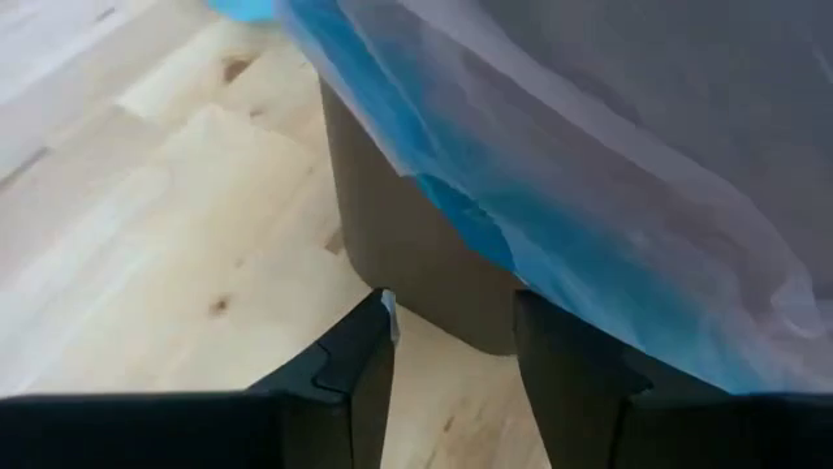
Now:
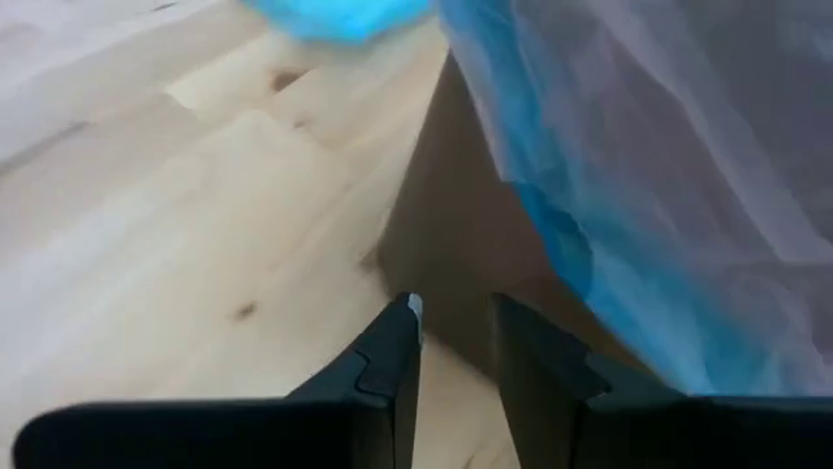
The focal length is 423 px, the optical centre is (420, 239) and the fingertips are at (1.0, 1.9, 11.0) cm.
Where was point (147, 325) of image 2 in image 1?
[134, 327]
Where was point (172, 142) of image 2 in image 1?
[131, 153]
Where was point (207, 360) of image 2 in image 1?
[193, 352]
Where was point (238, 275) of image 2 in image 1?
[214, 271]
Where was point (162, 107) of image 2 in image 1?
[116, 120]
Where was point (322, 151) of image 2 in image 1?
[280, 138]
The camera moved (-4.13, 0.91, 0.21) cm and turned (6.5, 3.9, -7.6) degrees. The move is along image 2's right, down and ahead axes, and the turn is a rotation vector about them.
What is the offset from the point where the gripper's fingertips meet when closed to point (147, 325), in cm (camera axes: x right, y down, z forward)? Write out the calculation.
Match in image 1: (134, 327)
Lens distortion: small
Corrected for the turn = (134, 327) rotated by (-6.5, -3.9, 7.6) degrees = (68, 340)
Parallax in x = 68 - 147 = -79 px
Pixels from centre = 68 - 420 = -352 px
Depth = (focal length · move right - pixels from centre · move ahead) / parallax = (423 · (-4.13) - (-352) · 0.21) / (-79) = (-1746.99 - (-73.92)) / (-79) = -1673.07 / (-79) = 21.2 cm
Right of the camera ≈ -13.8 cm
Down from the camera ≈ 4.4 cm
From the fingertips = (right, down, depth) - fingertips = (-13.8, 4.4, 21.2) - (1.0, 1.9, 11.0) = (-14.8, 2.5, 10.2) cm
Between the fingers? no
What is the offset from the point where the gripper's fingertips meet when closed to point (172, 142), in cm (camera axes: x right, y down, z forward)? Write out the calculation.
Match in image 1: (131, 153)
Lens distortion: small
Corrected for the turn = (131, 153) rotated by (-6.5, -3.9, 7.6) degrees = (105, 159)
Parallax in x = 105 - 172 = -67 px
Pixels from centre = 105 - 420 = -315 px
Depth = (focal length · move right - pixels from centre · move ahead) / parallax = (423 · (-4.13) - (-315) · 0.21) / (-67) = (-1746.99 - (-66.15)) / (-67) = -1680.84 / (-67) = 25.1 cm
Right of the camera = (x - centre x) · depth / focal length = (172 - 420) · 25.1 / 423 = -14.7 cm
Down from the camera = (y - centre y) · depth / focal length = (142 - 239) · 25.1 / 423 = -5.8 cm
From the fingertips = (right, down, depth) - fingertips = (-14.7, -5.8, 25.1) - (1.0, 1.9, 11.0) = (-15.7, -7.7, 14.1) cm
Between the fingers? no
